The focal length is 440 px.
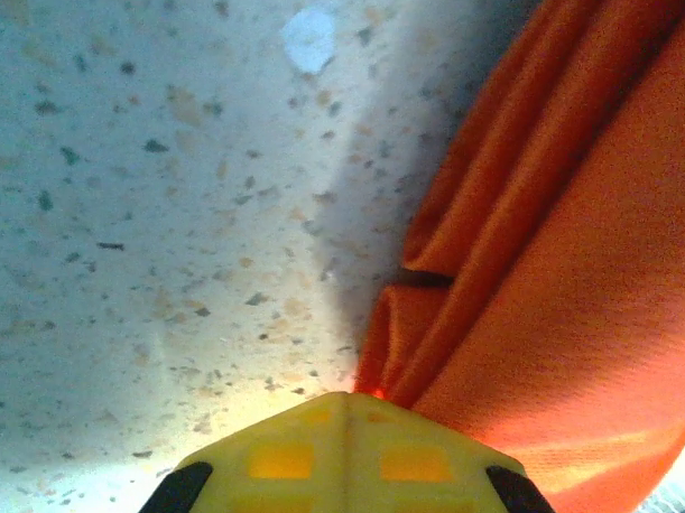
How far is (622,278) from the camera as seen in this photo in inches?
2.70

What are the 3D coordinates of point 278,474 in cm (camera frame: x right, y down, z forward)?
(-1.0, 3.5, 6.9)

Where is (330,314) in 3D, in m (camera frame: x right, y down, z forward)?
(-0.002, 0.011, 0.083)

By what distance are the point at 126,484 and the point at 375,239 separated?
6.6 centimetres

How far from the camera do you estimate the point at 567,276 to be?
70mm

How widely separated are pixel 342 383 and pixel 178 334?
0.129 ft

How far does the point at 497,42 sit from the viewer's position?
2.71 inches

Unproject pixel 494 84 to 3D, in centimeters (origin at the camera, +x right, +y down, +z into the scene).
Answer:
(2.4, -2.7, 6.7)

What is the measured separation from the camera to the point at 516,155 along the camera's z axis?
6.9cm

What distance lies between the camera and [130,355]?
0.224 feet

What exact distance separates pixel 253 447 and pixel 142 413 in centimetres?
2.2

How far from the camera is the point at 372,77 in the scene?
0.207 feet

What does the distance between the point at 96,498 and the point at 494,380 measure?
77 millimetres

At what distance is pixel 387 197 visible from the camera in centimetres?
7.5

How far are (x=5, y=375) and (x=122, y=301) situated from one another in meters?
0.019

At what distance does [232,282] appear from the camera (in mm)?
70

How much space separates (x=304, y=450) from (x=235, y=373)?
0.020m

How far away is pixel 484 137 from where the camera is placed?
7.0cm
